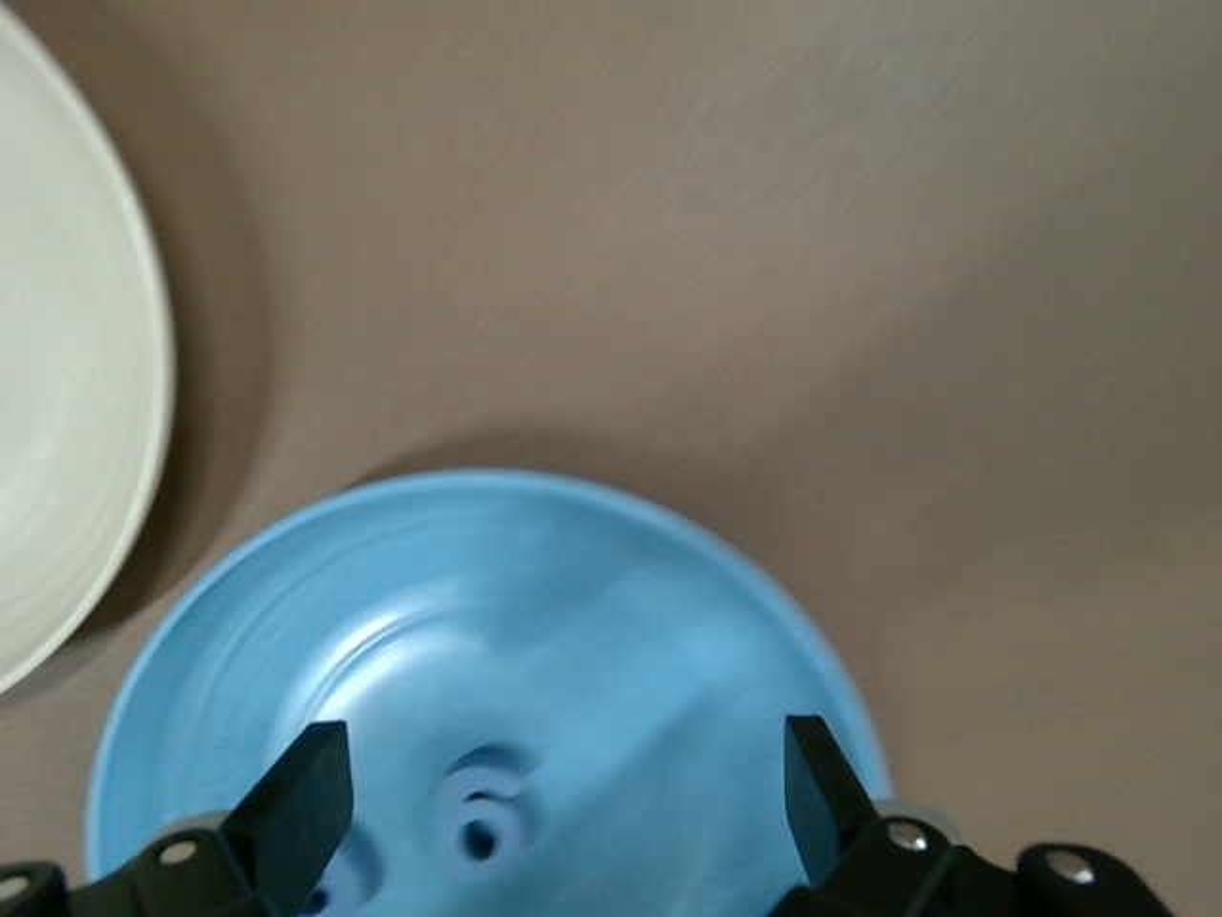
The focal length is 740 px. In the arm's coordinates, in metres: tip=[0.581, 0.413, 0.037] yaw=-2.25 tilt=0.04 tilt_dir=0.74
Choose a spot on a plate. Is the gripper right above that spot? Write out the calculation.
Plate: pixel (562, 677)
Spot straight below the gripper: (579, 670)
Error right in the image ~ -0.005 m
Error up in the image ~ -0.002 m
Image right, in the arm's axes = (cos(yaw), sin(yaw)) = (cos(-2.25), sin(-2.25)) = (-0.628, -0.778)
Image up, in the arm's axes = (-sin(yaw), cos(yaw)) = (0.778, -0.628)
Move = error right * image right + error up * image up = -0.005 * (-0.628, -0.778) + (-0.002) * (0.778, -0.628) = (0.002, 0.005) m
Target = tip + move = (0.581, 0.413) + (0.002, 0.005) = (0.583, 0.418) m
Length of the move = sqrt(0.002**2 + 0.005**2) = 0.005 m
Lined up (within 0.02 m)? 0.005 < 0.02, so yes
